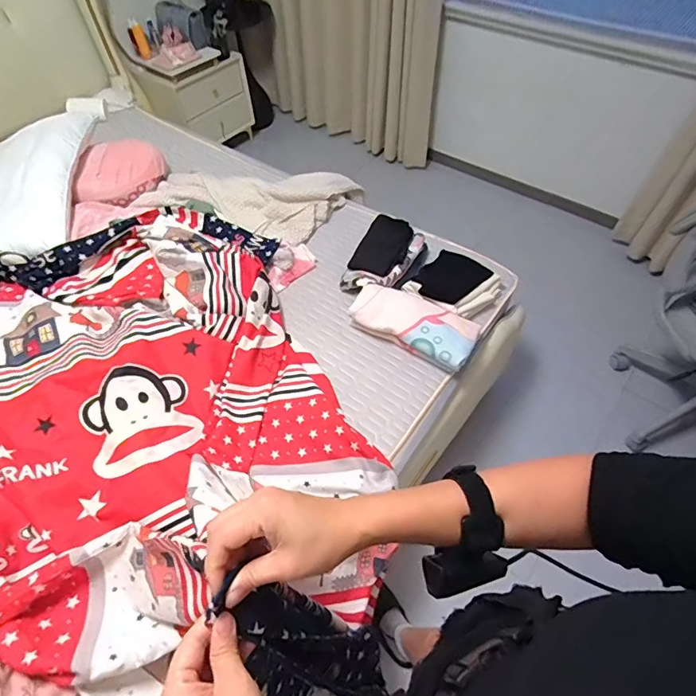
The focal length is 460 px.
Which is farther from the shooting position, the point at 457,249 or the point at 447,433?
the point at 457,249

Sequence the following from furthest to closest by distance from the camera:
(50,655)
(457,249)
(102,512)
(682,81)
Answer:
(682,81), (457,249), (102,512), (50,655)

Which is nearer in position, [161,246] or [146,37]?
[161,246]

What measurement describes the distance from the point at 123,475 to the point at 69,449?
12.9cm

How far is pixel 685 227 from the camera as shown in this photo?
1.109m

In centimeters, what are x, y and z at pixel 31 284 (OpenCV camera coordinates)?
(-84.3, -16.9, 123.5)

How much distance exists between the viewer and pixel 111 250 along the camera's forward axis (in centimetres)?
129.8

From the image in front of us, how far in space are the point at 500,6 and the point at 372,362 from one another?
5.621 ft

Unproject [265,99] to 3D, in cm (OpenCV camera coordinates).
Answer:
(-45.8, -137.8, 257.7)

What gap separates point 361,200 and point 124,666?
1393mm

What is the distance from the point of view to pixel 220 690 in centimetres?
30.9

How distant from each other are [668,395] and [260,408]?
1.377 meters

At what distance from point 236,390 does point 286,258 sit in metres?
0.443

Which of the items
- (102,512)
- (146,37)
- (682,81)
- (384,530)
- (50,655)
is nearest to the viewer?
(384,530)

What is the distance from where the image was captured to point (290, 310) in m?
1.296

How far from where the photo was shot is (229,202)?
4.834ft

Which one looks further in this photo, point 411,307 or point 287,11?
point 287,11

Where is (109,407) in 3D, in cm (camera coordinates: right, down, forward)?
(-50.2, 12.5, 97.6)

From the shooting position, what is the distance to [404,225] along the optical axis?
1.298 m

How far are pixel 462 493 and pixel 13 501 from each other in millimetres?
909

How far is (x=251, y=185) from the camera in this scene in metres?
1.493

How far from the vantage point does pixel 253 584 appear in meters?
0.349

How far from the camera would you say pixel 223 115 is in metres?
2.276
